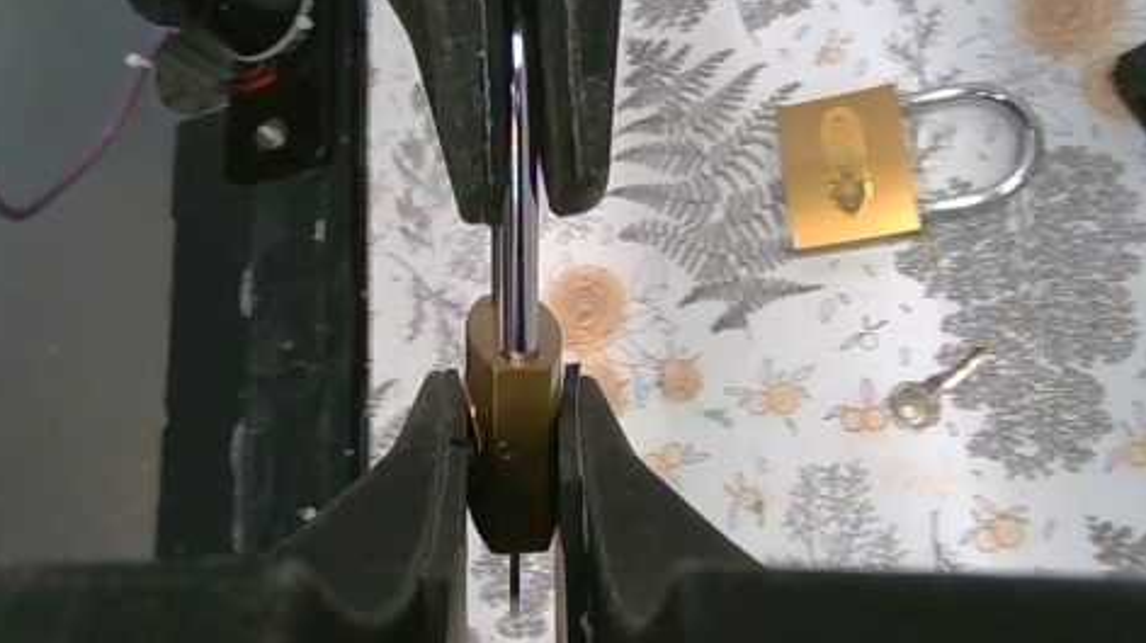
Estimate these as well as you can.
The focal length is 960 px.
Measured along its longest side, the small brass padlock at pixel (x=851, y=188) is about 4.0 in.
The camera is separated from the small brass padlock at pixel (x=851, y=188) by 15.3 in.
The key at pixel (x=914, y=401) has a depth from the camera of 14.6 in.
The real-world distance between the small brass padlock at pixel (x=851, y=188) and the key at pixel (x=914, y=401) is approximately 3.5 in.
